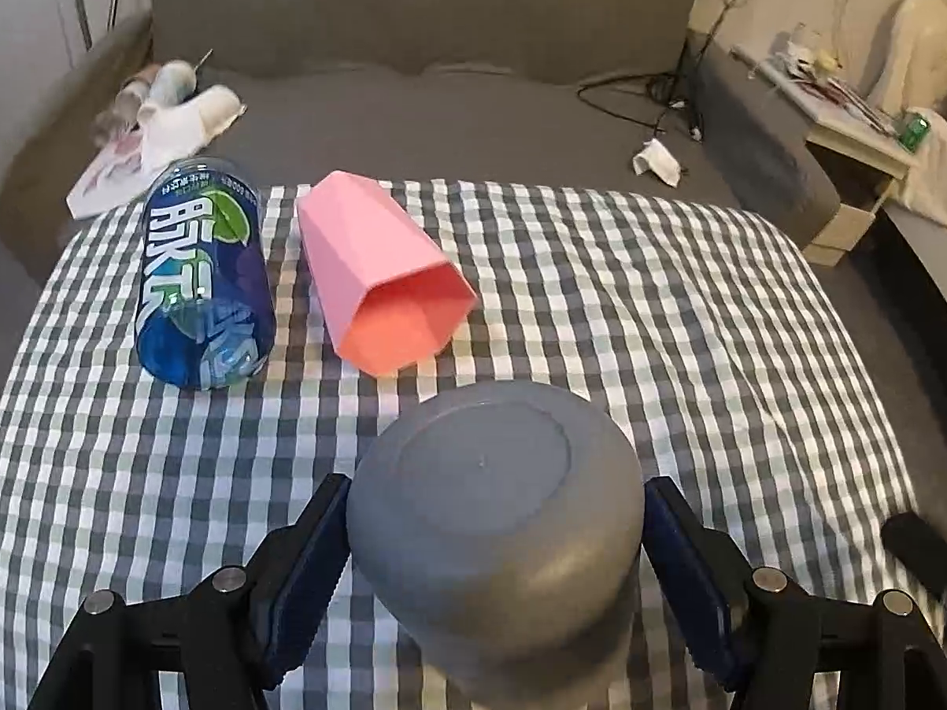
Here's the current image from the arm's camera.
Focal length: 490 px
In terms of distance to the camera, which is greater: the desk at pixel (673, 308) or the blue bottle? The desk.
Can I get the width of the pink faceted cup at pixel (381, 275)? 0.058 m.
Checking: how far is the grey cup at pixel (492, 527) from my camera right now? 0.085 m.
